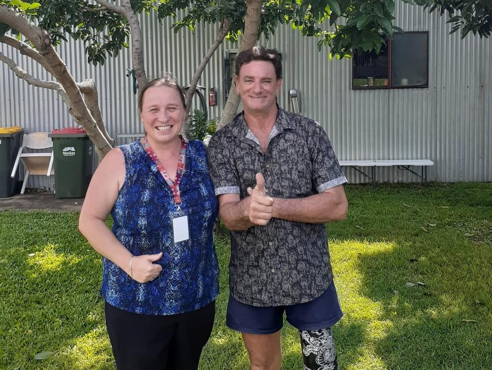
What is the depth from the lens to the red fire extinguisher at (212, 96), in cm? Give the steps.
Opposite edges: (212, 87), (213, 106)
Physical size parallel to the image plane ≈ 36.1 cm
Size in the image = √((213 - 212)² + (106 - 87)²) = 19 px
Focal length ≈ 490 px
Depth = focal length · physical size / size in the image = 490 · 36.1 / 19 = 931.0 cm
